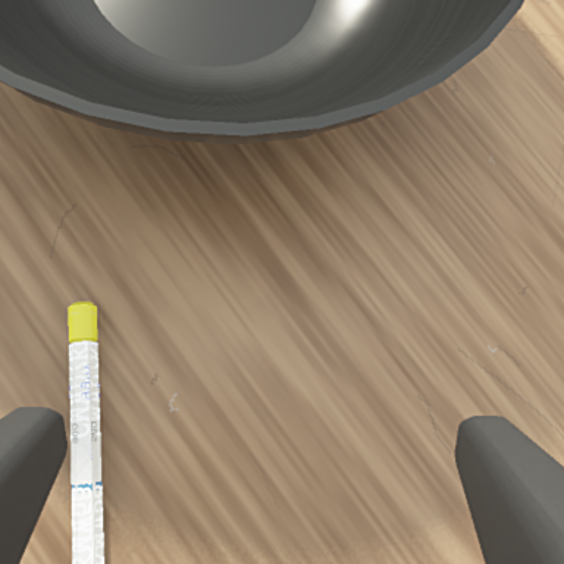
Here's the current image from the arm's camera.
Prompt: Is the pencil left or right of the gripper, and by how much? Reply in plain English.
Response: About 4.9 cm to the left, I think.

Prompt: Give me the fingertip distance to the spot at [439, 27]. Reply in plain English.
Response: About 13.7 cm from the spot at [439, 27].

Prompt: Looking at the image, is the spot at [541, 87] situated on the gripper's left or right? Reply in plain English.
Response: Right, that's it.

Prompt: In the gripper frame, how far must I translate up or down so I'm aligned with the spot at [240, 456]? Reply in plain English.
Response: The spot at [240, 456] is 4.7 cm down.

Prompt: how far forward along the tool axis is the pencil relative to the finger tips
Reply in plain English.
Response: Roughly 4.5 cm ahead of the tips.

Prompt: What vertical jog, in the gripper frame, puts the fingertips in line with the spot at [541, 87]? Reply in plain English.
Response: About 4.4 cm up.

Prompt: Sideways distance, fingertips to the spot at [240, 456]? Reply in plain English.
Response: 0.9 cm to the left.

